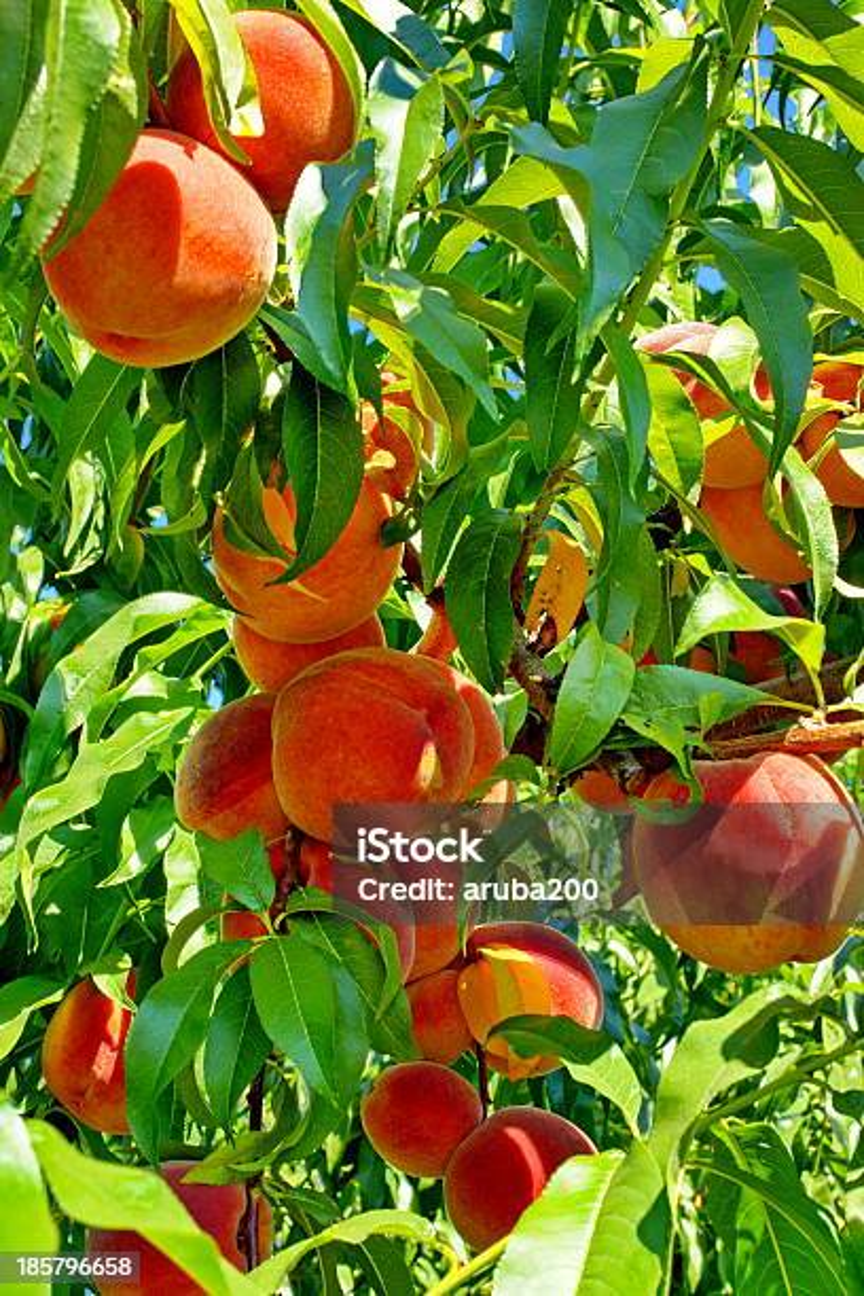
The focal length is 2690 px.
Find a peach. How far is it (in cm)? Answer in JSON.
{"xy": [166, 257], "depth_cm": 93.9}
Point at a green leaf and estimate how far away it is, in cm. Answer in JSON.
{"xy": [769, 320], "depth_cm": 97.4}
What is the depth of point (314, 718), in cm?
112.1
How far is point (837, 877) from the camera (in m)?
1.17
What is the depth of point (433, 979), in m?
1.28
